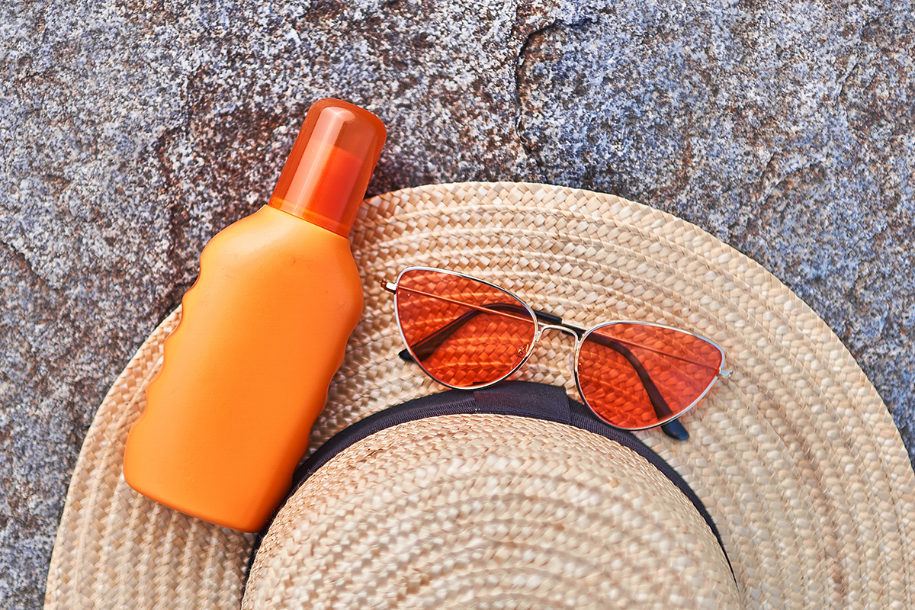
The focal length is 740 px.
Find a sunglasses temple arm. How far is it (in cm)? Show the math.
Location: (648, 385)
Endpoints: (599, 335), (685, 439)
Apparent size = sqrt((685 - 599)**2 + (439 - 335)**2) = 135 px
Actual size ~ 5.5 cm
Distance from the camera = focal length * actual size / apparent size = 740 * 5.5 / 135 = 30.1 cm
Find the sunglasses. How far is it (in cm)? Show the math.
Location: (512, 330)
Endpoints: (396, 308), (709, 388)
Apparent size = sqrt((709 - 396)**2 + (388 - 308)**2) = 323 px
Actual size ~ 13.1 cm
Distance from the camera = focal length * actual size / apparent size = 740 * 13.1 / 323 = 30.0 cm
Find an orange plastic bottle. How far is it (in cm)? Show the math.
Location: (259, 336)
Endpoints: (186, 512), (354, 106)
Apparent size = sqrt((354 - 186)**2 + (512 - 106)**2) = 439 px
Actual size ~ 16.5 cm
Distance from the camera = focal length * actual size / apparent size = 740 * 16.5 / 439 = 27.8 cm
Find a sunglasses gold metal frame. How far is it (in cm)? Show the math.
Location: (560, 326)
Endpoints: (381, 285), (711, 386)
Apparent size = sqrt((711 - 381)**2 + (386 - 285)**2) = 345 px
Actual size ~ 14.0 cm
Distance from the camera = focal length * actual size / apparent size = 740 * 14.0 / 345 = 30.0 cm
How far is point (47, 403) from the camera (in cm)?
34.9
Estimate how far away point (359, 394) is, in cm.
30.2
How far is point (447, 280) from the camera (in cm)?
29.8
